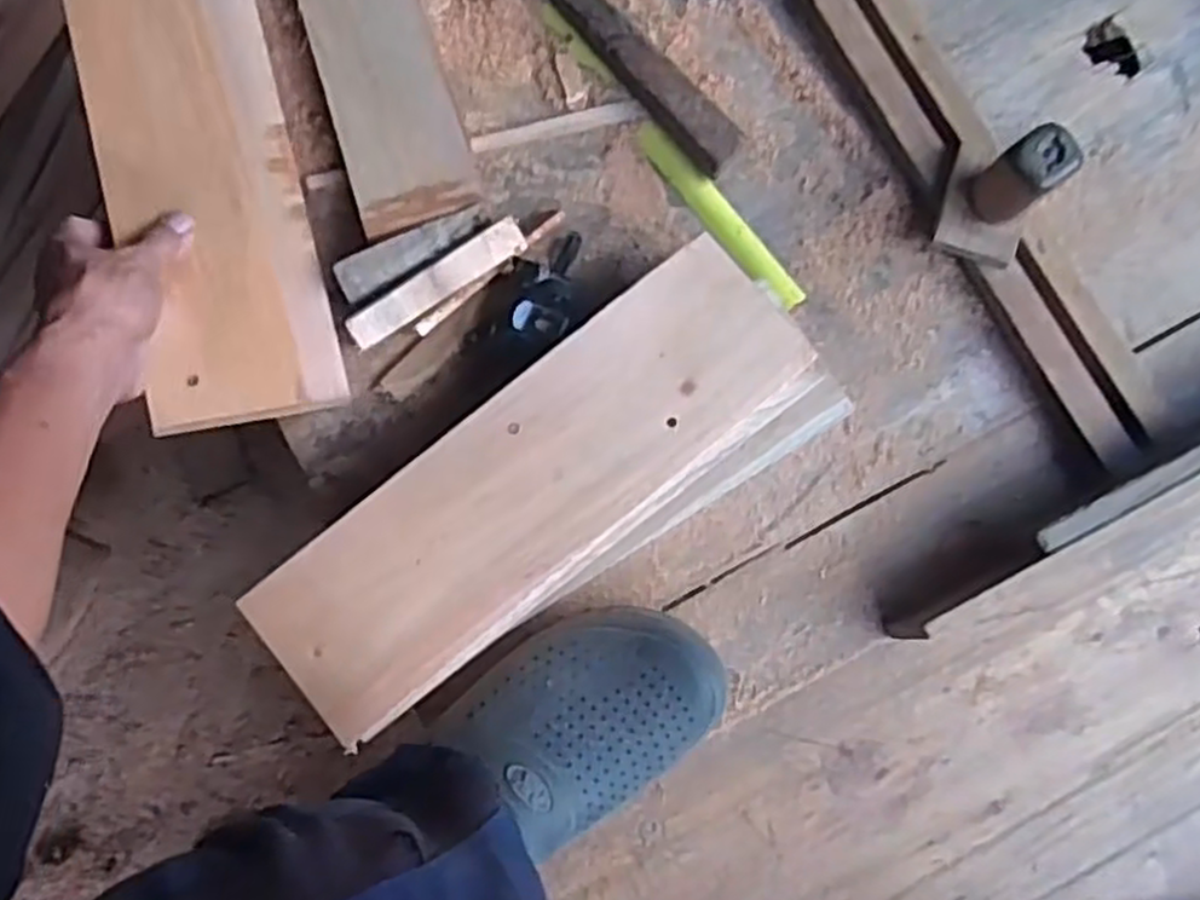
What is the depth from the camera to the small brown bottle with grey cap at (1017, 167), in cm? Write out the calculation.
Edges: (972, 215), (1074, 137)
Actual span parallel to the image plane ≈ 7.6 cm
Apparent span = √((1074 - 972)² + (215 - 137)²) = 128 px
Focal length ≈ 930 px
Depth = focal length × actual span / apparent span = 930 × 7.6 / 128 = 55.2 cm
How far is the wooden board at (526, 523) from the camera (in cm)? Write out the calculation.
Edges: (292, 680), (771, 297)
Actual span parallel to the image plane ≈ 35.0 cm
Apparent span = √((771 - 292)² + (680 - 297)²) = 613 px
Depth = focal length × actual span / apparent span = 930 × 35.0 / 613 = 53.1 cm
